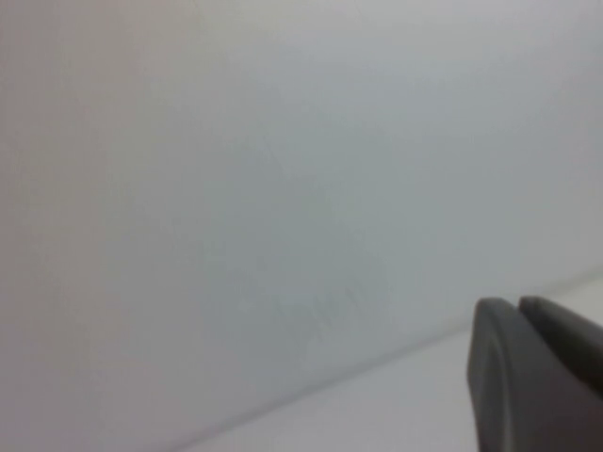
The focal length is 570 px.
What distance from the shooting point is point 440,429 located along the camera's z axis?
570 millimetres

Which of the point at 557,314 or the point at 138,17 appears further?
the point at 138,17

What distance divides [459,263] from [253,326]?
269 millimetres

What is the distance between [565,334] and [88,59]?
0.597 metres

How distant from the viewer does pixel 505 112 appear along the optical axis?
2.171ft

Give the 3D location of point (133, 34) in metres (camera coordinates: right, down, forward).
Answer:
(-0.165, -0.204, 0.591)

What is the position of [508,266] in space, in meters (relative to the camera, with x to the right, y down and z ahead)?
(0.271, 0.043, 0.725)

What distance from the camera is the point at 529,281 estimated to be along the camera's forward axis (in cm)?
73.5

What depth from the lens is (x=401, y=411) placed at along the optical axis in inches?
25.32

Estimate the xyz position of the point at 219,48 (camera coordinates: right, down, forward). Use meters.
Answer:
(-0.079, -0.194, 0.604)

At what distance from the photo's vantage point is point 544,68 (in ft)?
2.136

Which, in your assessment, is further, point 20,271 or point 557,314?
point 20,271

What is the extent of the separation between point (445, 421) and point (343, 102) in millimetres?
356

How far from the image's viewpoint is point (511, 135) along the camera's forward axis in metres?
0.671

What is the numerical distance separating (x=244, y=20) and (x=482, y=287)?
1.428 feet

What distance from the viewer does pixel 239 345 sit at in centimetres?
71.6

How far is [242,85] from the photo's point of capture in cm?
61.8

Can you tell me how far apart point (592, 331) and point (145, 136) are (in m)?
0.584

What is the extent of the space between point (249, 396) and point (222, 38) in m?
0.442

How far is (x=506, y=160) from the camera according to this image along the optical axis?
68.0 centimetres

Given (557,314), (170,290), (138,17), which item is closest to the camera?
(557,314)

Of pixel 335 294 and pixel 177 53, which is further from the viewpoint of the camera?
pixel 335 294

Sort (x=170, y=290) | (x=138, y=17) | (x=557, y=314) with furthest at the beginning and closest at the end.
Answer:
(x=170, y=290), (x=138, y=17), (x=557, y=314)
